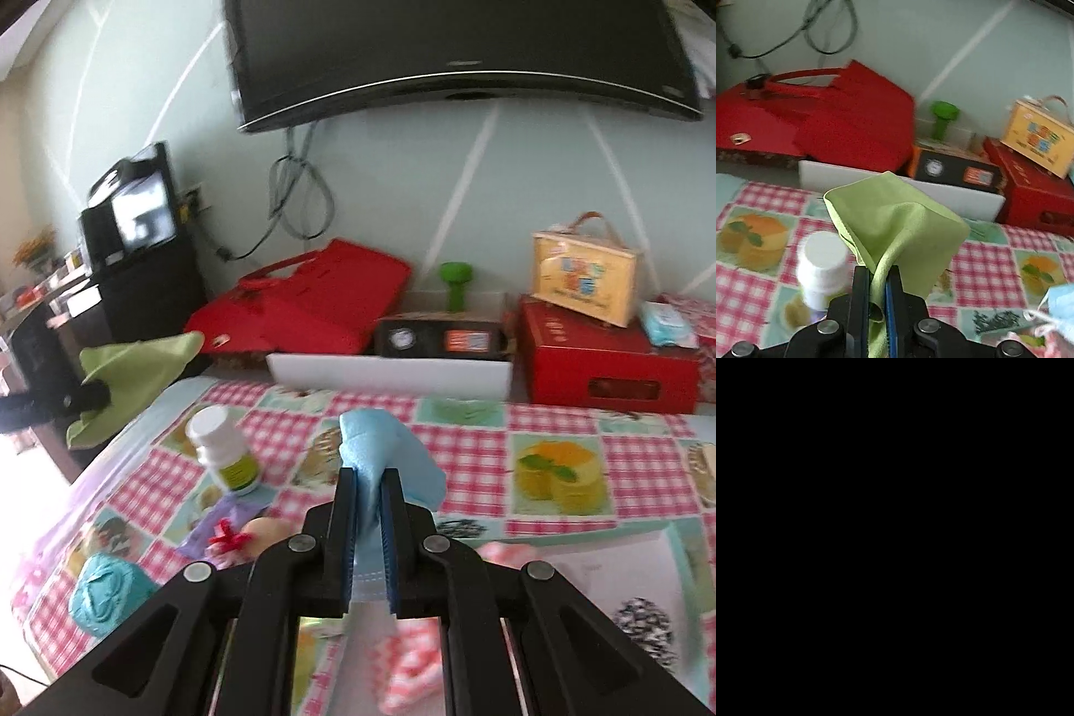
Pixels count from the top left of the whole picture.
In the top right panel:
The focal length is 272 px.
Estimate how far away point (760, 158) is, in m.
0.643
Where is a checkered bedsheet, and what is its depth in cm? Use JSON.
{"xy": [732, 290], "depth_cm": 31.3}
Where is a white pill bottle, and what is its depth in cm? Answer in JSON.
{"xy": [823, 268], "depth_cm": 25.6}
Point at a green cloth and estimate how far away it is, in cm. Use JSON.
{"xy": [896, 227], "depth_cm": 13.9}
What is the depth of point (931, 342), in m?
0.070
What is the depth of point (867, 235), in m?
0.135
